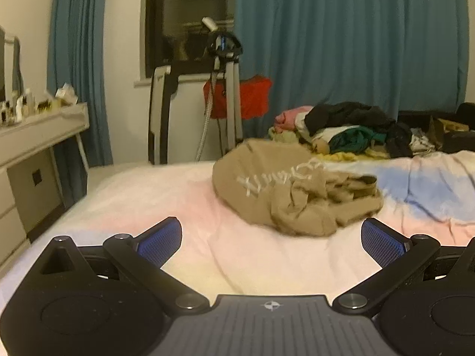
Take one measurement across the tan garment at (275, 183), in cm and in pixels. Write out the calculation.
True size ≈ 35.0 cm
Edge pixels: (214, 165), (373, 213)
Apparent size = √((373 − 214)² + (213 − 165)²) = 166 px
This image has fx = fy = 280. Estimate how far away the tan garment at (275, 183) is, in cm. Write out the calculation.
Distance from the camera = focal length × true size ÷ apparent size = 280 × 35.0 ÷ 166 = 59.0 cm
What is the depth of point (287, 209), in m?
0.491
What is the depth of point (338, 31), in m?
1.691
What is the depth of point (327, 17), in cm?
166.1
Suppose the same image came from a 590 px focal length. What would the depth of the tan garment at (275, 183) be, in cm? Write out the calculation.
Distance from the camera = focal length × true size ÷ apparent size = 590 × 35.0 ÷ 166 = 124.4 cm
